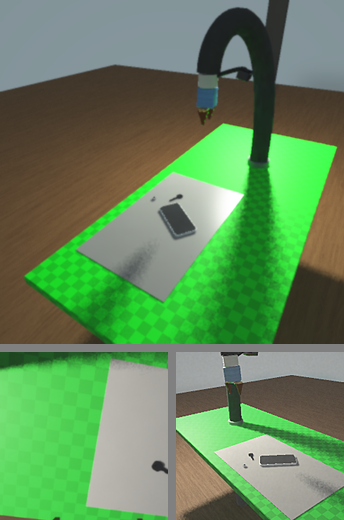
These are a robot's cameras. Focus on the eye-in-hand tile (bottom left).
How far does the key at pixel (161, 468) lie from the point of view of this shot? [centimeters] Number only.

39.8

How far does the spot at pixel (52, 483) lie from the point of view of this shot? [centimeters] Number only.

41.9

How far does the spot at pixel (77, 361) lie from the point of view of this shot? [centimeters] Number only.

36.6

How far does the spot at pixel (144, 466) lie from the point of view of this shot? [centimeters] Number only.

40.2

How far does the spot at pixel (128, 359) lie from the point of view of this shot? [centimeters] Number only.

36.2

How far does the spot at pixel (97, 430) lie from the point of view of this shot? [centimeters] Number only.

39.2

